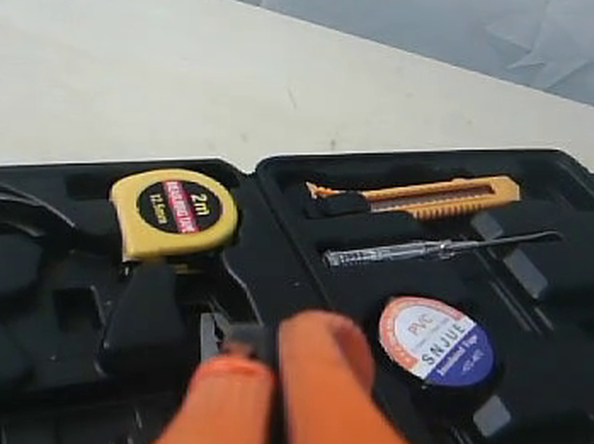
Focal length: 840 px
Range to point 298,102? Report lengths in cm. 57 cm.
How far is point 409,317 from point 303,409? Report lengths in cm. roughly 27 cm
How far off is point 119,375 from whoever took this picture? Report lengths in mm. About 303 mm from the camera.
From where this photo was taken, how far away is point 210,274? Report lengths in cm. It's roughly 36 cm from the lens.
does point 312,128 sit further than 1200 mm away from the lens No.
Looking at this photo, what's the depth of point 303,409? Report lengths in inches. Roughly 4 in.
